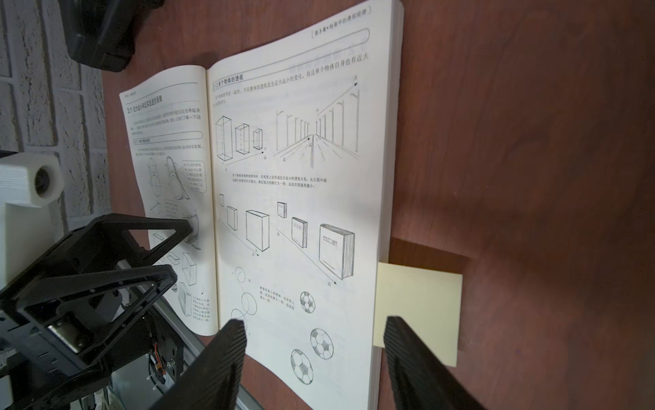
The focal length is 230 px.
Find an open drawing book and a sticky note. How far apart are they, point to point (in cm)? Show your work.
Open drawing book: at (302, 141), depth ~ 17.4 cm
Sticky note: at (421, 305), depth ~ 13.3 cm
Offset in the image plane ~ 12.2 cm
Depth offset = 17.4 - 13.3 = 4.1 cm
Distance = sqrt(offset in the image plane**2 + depth offset**2) = sqrt(12.2**2 + 4.1**2) = 12.9 cm
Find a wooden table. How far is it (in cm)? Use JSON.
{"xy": [532, 141], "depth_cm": 10.8}
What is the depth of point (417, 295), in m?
0.13
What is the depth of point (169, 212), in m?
0.29
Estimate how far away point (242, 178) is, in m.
0.22
